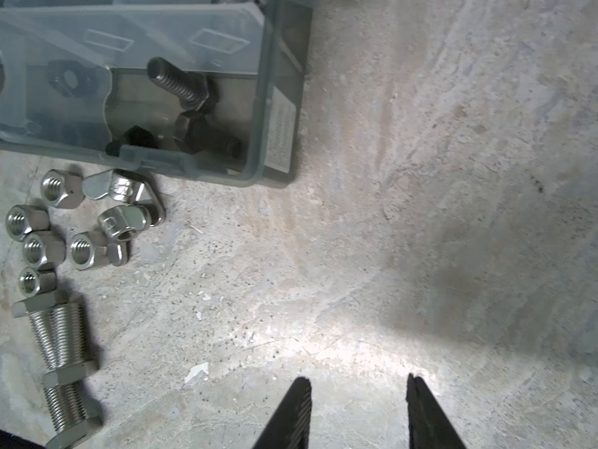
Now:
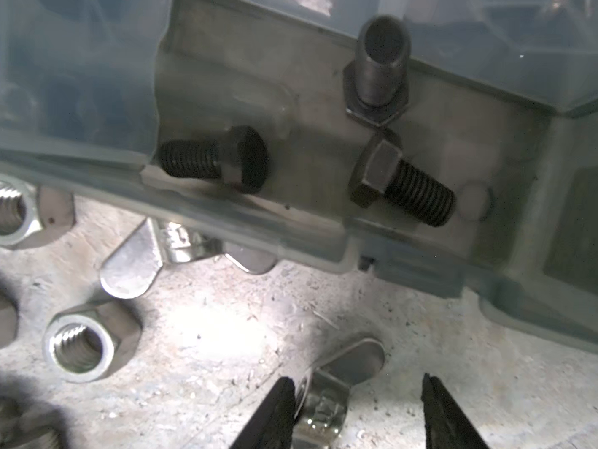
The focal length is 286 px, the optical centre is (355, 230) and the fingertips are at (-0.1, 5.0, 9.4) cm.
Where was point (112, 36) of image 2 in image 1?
[89, 101]
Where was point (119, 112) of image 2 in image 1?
[90, 133]
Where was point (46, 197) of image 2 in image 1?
[70, 182]
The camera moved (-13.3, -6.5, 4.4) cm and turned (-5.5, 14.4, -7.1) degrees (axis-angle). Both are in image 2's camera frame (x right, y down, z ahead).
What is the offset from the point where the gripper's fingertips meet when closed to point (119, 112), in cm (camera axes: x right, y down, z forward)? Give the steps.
In image 1: (90, 133)
Lens distortion: small
Without the rotation = (90, 133) rotated by (5.5, -14.4, 7.1) degrees = (-88, 7)
Shift in x = -88 − 119 = -207 px
Pixels from centre = -88 − 355 = -443 px
Depth = (focal length × move right − pixels from centre × move ahead) / shift = (286 × (-13.3) − (-443) × 4.4) / (-207) = (-3803.8 − (-1949.2)) / (-207) = -1854.6 / (-207) = 9.0 cm
Right of the camera ≈ -7.4 cm
Down from the camera ≈ -3.5 cm
Offset = (right, down, depth) − fingertips = (-7.4, -3.5, 9.0) − (-0.1, 5.0, 9.4) = (-7.3, -8.5, -0.4) cm
Between the fingers? no
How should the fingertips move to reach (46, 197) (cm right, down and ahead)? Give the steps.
In image 1: (70, 182)
Lens distortion: small
Without the rotation = (70, 182) rotated by (5.5, -14.4, 7.1) degrees = (-127, 72)
Shift in x = -127 − 46 = -173 px
Pixels from centre = -127 − 355 = -482 px
Depth = (focal length × move right − pixels from centre × move ahead) / shift = (286 × (-13.3) − (-482) × 4.4) / (-173) = (-3803.8 − (-2120.8)) / (-173) = -1683 / (-173) = 9.7 cm
Right of the camera ≈ -10.6 cm
Down from the camera ≈ -1.0 cm
Offset = (right, down, depth) − fingertips = (-10.6, -1.0, 9.7) − (-0.1, 5.0, 9.4) = (-10.5, -6.0, 0.3) cm
Between the fingers? no
